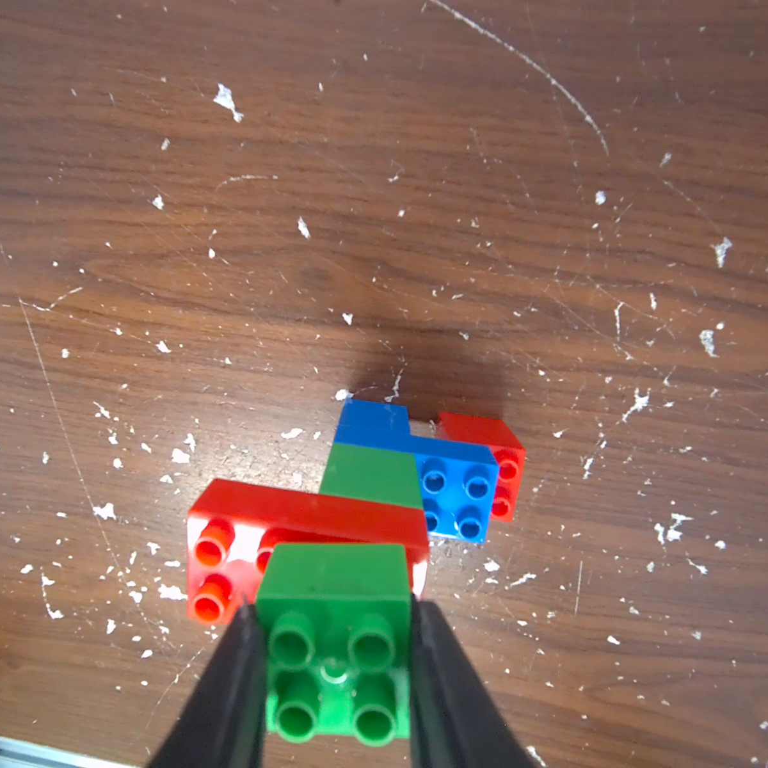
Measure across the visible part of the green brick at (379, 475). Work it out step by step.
Physical size ≈ 3.1 cm
Edge pixels: (325, 467), (419, 482)
Apparent size = √((419 - 325)² + (482 - 467)²) = 95 px
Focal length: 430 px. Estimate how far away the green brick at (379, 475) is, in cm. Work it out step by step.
Depth = focal length · physical size / apparent size = 430 · 3.1 / 95 = 14.0 cm
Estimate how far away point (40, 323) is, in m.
0.229
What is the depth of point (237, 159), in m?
0.199
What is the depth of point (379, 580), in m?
0.086
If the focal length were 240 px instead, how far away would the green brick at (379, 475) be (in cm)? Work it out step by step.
Depth = focal length · physical size / apparent size = 240 · 3.1 / 95 = 7.8 cm
